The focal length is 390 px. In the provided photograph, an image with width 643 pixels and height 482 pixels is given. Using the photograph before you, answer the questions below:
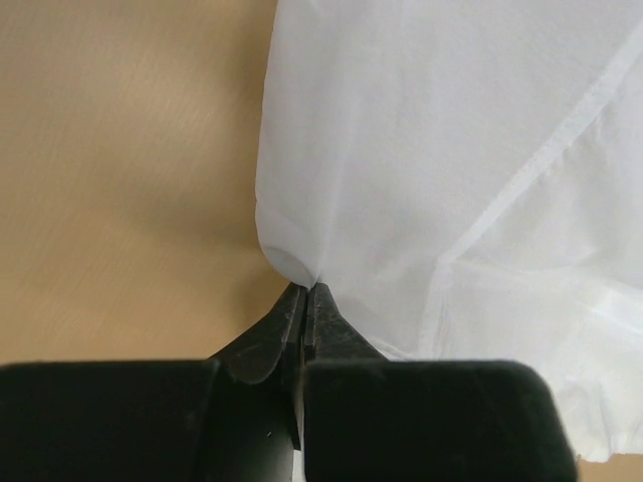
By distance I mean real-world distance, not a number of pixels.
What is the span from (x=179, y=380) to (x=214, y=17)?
0.375 feet

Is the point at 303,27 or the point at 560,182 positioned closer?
the point at 303,27

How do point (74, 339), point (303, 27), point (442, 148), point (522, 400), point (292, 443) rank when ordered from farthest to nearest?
point (74, 339) → point (442, 148) → point (303, 27) → point (292, 443) → point (522, 400)

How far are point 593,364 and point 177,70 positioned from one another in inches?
10.04

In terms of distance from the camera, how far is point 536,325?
0.201m

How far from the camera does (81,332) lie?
16.7 centimetres

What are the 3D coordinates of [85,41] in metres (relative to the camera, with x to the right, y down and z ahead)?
(-0.069, -0.060, 0.113)

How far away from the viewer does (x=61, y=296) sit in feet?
0.514

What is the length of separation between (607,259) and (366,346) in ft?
0.515

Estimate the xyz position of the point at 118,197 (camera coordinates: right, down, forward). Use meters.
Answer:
(-0.073, -0.018, 0.138)

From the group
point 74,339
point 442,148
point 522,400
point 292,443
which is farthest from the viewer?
point 74,339

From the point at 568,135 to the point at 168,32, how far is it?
0.144 meters

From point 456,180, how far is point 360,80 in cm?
5.3

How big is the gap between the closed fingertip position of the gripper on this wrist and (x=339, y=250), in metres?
0.021

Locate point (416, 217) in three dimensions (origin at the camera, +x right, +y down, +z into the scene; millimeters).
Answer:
(36, -11, 153)

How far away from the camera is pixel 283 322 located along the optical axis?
100mm

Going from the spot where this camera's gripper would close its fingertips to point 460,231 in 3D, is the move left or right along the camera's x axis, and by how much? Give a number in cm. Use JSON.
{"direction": "right", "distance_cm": 6.1}

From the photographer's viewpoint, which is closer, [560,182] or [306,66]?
[306,66]

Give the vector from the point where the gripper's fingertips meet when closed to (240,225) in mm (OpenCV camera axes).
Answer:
(-26, -24, 1)

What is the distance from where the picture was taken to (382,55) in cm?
12.3

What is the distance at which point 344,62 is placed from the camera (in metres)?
0.122

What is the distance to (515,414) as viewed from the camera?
1.21 inches

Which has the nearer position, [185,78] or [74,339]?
[185,78]

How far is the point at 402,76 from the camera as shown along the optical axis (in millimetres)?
128

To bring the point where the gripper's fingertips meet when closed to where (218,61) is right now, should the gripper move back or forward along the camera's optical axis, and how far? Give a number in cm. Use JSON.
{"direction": "back", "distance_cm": 3.0}

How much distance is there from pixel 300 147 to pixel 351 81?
2.7 cm

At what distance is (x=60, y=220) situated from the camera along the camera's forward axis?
5.52 inches
